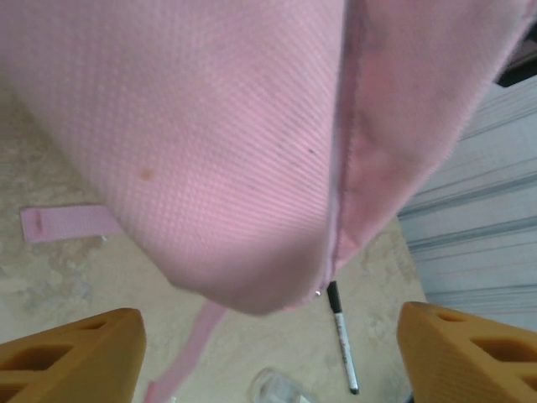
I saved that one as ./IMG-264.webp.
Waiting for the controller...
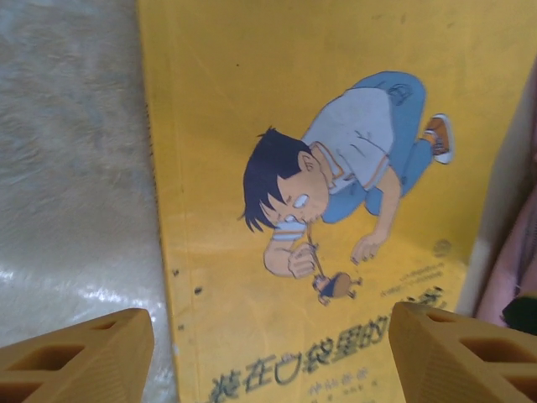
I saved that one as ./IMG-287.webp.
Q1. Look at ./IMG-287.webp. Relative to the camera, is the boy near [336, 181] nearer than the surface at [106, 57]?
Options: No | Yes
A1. No

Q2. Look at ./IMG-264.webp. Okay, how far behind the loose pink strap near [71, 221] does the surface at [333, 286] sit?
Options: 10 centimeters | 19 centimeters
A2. 19 centimeters

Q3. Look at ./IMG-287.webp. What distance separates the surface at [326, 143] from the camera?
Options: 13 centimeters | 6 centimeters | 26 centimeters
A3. 13 centimeters

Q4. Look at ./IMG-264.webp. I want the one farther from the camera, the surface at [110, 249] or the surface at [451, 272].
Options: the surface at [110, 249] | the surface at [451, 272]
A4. the surface at [451, 272]

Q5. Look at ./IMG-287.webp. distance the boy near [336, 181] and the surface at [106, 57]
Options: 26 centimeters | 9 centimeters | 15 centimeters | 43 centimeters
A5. 9 centimeters

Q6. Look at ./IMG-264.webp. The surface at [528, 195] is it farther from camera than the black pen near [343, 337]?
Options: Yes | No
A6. Yes

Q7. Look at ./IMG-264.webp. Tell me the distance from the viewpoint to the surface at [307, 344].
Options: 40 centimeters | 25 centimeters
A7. 40 centimeters

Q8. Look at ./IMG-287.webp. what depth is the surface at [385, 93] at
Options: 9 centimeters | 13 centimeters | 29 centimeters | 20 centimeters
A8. 13 centimeters

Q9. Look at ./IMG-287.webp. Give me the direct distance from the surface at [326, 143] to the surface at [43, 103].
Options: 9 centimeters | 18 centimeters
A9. 9 centimeters

